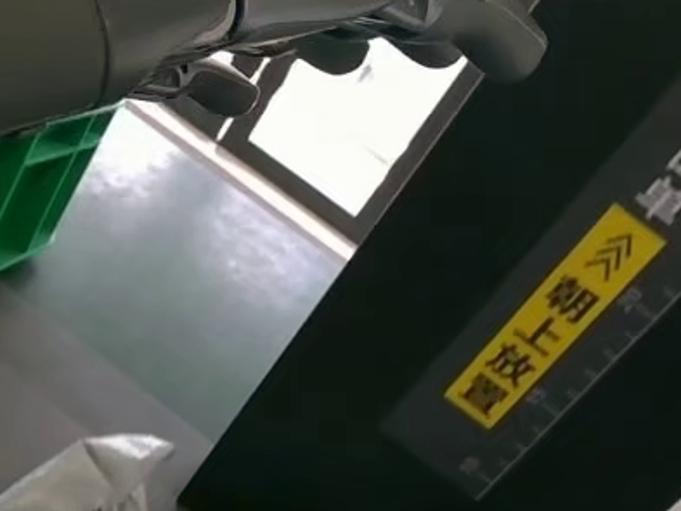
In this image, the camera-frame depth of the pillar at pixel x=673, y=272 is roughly 26.2 cm.
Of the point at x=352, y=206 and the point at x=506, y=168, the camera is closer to the point at x=506, y=168.
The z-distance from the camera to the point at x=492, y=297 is 28.1 cm.
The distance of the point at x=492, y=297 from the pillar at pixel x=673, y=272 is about 6.3 cm.
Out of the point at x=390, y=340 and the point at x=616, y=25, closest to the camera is the point at x=616, y=25.
